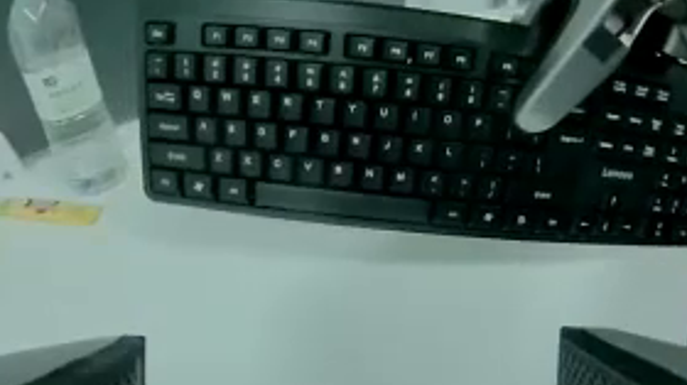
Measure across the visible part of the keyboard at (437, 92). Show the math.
True size ≈ 13.4 cm
Edges: (423, 232), (445, 15)
Apparent size = √((445 - 423)² + (232 - 15)²) = 218 px
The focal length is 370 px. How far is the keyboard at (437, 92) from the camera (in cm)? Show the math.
Distance = focal length · true size / apparent size = 370 · 13.4 / 218 = 22.7 cm
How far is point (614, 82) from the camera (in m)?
0.207
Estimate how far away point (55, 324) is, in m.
0.203
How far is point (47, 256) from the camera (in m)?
0.252
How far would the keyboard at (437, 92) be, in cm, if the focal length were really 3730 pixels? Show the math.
Distance = focal length · true size / apparent size = 3730 · 13.4 / 218 = 229.3 cm
